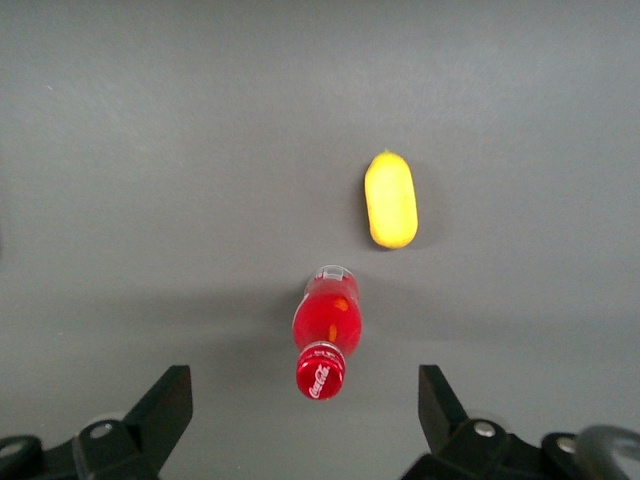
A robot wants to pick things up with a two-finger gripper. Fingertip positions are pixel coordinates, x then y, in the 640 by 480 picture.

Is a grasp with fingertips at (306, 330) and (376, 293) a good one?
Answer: No

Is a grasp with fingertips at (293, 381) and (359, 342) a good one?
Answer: Yes

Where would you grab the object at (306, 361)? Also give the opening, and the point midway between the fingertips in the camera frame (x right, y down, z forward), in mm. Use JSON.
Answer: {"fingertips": [[281, 353], [362, 358]], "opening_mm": 49, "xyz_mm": [-2, 69, 230]}

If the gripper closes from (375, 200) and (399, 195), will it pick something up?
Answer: No

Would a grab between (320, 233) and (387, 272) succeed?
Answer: No

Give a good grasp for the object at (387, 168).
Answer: [[354, 204], [420, 193]]

